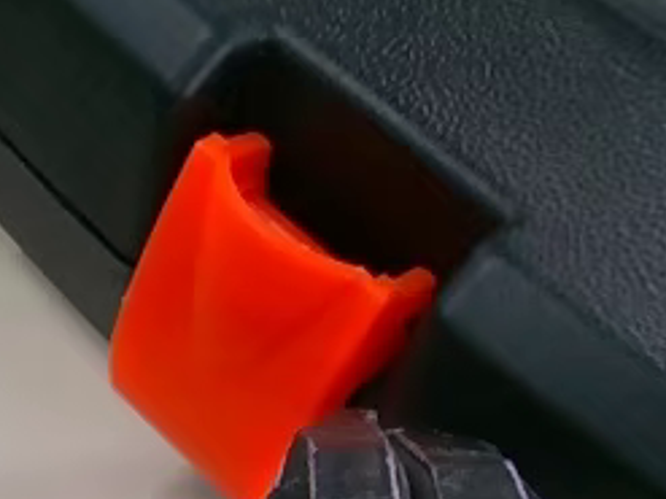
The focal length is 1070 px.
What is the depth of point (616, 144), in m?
0.109
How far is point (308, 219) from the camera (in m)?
0.113
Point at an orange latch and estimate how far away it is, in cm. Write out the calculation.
Location: (249, 333)
Endpoints: (148, 238), (346, 400)
Span in the image = sqrt((346 - 148)^2 + (400 - 238)^2) = 256 px
Physical span: about 2.7 cm
Depth = focal length * physical span / span in the image = 1070 * 2.7 / 256 = 11.3 cm
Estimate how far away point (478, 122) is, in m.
0.107
